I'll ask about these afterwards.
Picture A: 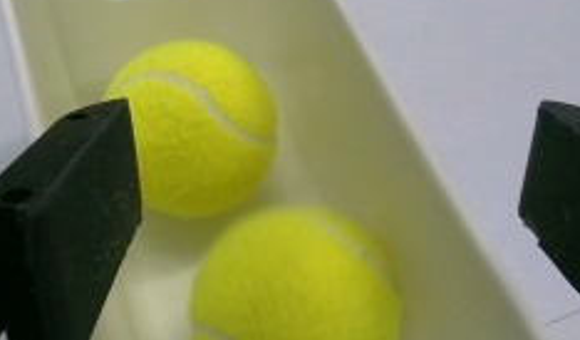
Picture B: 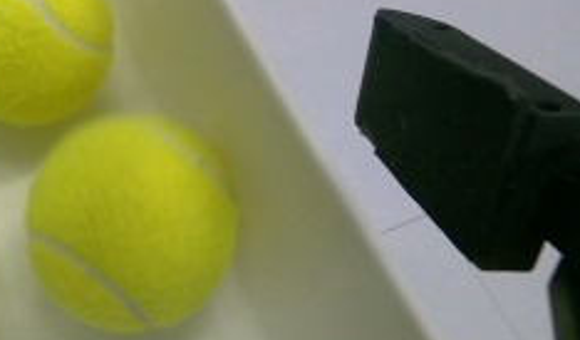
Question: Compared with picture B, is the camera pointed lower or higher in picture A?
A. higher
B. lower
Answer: A

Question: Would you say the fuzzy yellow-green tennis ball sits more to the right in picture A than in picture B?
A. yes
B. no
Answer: A

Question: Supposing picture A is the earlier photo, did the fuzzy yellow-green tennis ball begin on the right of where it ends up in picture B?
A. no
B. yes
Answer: B

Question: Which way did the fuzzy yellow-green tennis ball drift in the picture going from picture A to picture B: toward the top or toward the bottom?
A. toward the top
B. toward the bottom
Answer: A

